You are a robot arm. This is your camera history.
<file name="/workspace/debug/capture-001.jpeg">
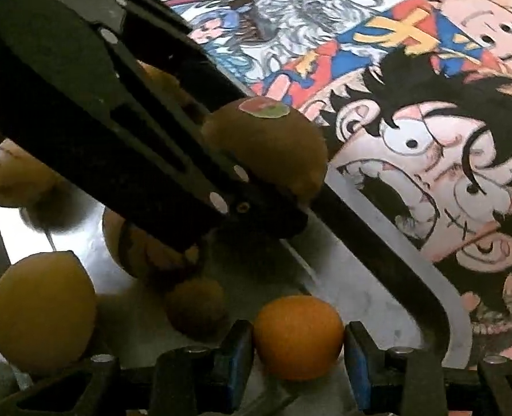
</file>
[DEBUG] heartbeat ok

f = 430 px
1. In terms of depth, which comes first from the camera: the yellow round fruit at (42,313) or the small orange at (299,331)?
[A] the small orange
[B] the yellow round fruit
A
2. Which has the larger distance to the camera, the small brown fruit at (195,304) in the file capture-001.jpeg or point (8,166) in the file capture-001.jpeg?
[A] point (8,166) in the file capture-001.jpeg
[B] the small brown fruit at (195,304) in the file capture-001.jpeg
A
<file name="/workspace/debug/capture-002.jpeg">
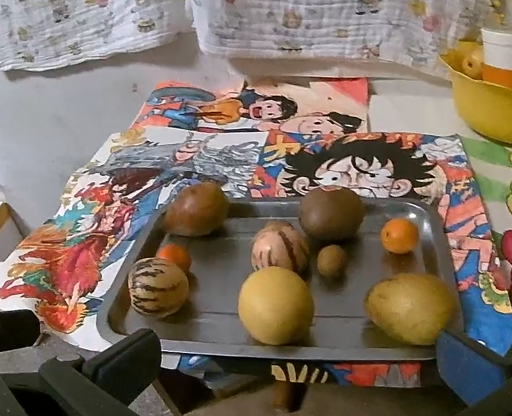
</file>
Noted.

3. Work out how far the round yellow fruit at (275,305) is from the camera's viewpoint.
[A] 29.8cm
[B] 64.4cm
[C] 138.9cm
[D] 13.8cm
A
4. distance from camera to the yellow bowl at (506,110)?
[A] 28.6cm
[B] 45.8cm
B
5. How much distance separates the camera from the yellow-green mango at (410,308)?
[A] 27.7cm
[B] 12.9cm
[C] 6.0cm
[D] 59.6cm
A
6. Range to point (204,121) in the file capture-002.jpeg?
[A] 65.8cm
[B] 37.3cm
A
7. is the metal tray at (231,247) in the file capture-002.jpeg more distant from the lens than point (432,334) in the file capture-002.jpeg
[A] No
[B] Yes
B
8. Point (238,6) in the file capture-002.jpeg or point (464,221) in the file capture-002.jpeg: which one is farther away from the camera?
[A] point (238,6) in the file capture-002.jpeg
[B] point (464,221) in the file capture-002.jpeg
A
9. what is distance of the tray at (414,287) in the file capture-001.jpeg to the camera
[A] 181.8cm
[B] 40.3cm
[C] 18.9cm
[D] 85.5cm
C
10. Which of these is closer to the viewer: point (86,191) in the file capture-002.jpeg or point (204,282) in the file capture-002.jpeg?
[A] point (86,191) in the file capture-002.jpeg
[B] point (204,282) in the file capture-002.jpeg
B
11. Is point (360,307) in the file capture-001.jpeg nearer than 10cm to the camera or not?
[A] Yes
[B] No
B
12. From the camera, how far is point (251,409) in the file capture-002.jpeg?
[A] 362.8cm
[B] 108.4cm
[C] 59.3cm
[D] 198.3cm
C
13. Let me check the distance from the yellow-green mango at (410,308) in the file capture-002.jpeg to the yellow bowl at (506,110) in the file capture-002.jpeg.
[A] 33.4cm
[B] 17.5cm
A
